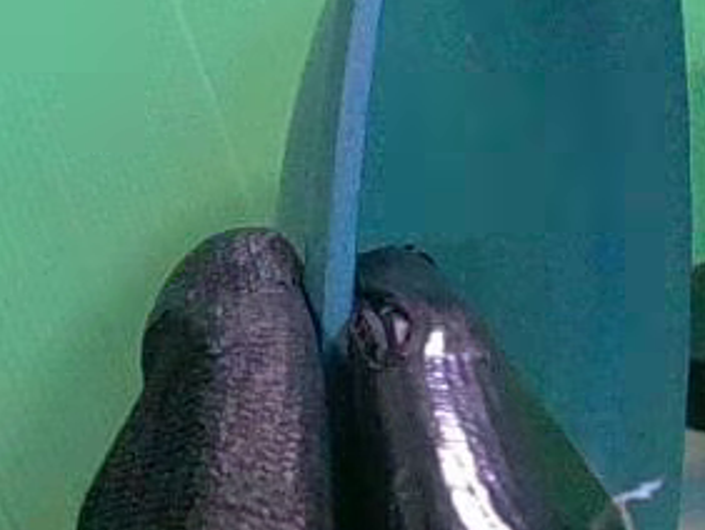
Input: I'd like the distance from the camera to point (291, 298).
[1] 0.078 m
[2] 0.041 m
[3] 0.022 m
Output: [1] 0.078 m
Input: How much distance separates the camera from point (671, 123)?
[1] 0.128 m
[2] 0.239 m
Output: [2] 0.239 m
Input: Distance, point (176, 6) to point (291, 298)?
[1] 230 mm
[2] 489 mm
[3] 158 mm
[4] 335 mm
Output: [1] 230 mm
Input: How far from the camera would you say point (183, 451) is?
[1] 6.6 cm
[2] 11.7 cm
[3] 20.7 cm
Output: [1] 6.6 cm
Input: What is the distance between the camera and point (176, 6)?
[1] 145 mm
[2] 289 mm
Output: [2] 289 mm
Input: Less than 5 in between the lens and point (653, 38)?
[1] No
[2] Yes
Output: [1] No
